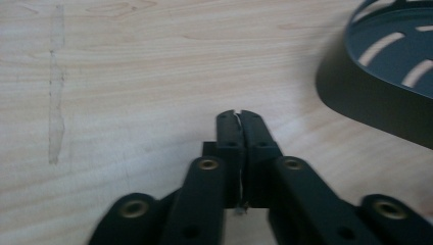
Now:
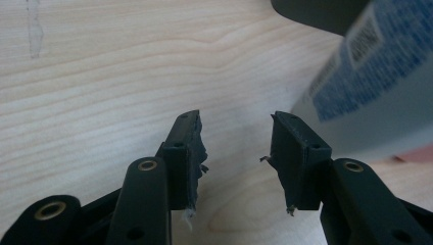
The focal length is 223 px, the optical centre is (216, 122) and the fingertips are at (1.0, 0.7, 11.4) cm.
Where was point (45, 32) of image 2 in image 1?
[66, 126]
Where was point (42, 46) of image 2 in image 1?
[62, 146]
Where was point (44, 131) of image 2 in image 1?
out of view
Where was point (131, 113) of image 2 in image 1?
out of view
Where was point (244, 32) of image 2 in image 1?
[289, 130]
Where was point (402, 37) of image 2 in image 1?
out of view
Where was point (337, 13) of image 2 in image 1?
[398, 118]
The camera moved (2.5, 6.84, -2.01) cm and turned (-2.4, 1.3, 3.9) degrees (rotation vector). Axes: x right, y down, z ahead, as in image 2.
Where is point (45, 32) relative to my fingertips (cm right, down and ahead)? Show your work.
In image 1: (66, 126)
Lens distortion: small
Corrected for the turn = (66, 126) rotated by (2.4, -1.3, -3.9) degrees = (59, 127)
Shift in y = 127 − 32 = 95 px
Pixels from centre = 127 − 122 = 5 px
Depth = (focal length × move down − pixels from centre × move ahead) ÷ shift = (223 × 6.84 − 5 × (-2.01)) ÷ 95 = (1525.32 − (-10.05)) ÷ 95 = 1535.37 ÷ 95 = 16.2 cm
Right of the camera ≈ -12.6 cm
Down from the camera ≈ -6.7 cm
From the fingertips = (right, down, depth) − fingertips = (-12.6, -6.7, 16.2) − (1.0, 0.7, 11.4) = (-13.6, -7.4, 4.8) cm
Between the fingers? no
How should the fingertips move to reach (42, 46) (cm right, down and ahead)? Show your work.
In image 1: (62, 146)
Lens distortion: small
Corrected for the turn = (62, 146) rotated by (2.4, -1.3, -3.9) degrees = (57, 148)
Shift in y = 148 − 46 = 102 px
Pixels from centre = 148 − 122 = 26 px
Depth = (focal length × move down − pixels from centre × move ahead) ÷ shift = (223 × 6.84 − 26 × (-2.01)) ÷ 102 = (1525.32 − (-52.26)) ÷ 102 = 1577.58 ÷ 102 = 15.5 cm
Right of the camera ≈ -12.3 cm
Down from the camera ≈ -5.4 cm
From the fingertips = (right, down, depth) − fingertips = (-12.3, -5.4, 15.5) − (1.0, 0.7, 11.4) = (-13.3, -6.1, 4.1) cm
Between the fingers? no
